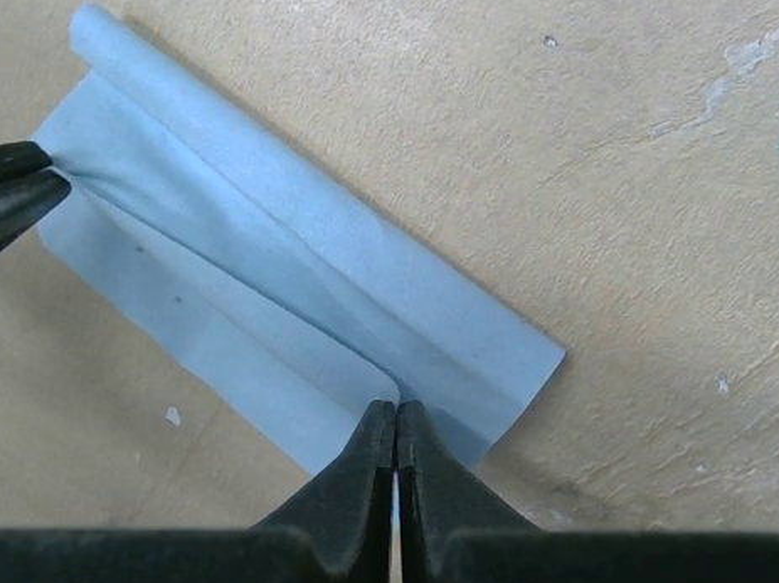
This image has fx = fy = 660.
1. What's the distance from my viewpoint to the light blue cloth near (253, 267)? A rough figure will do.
Estimated at 16 cm.
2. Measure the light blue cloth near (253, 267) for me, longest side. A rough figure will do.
Somewhere around 14 cm.
